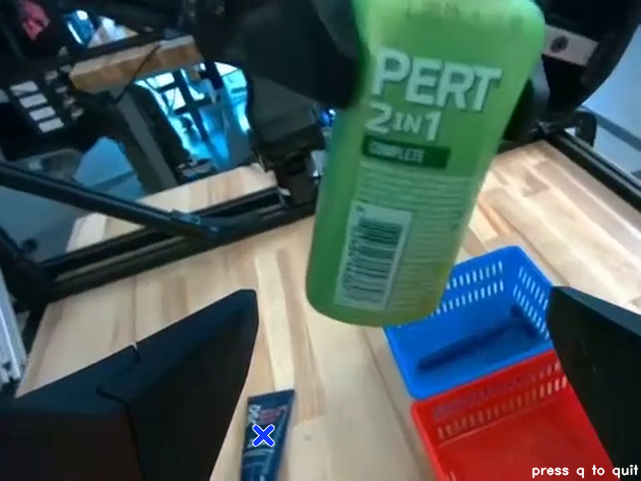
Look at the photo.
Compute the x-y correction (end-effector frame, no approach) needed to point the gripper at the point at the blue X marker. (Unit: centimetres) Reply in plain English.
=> 10.4 cm to the left and 23.2 cm down, then it's aligned.
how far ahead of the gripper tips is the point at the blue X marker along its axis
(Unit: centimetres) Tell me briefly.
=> 19.4 cm from the fingertips.
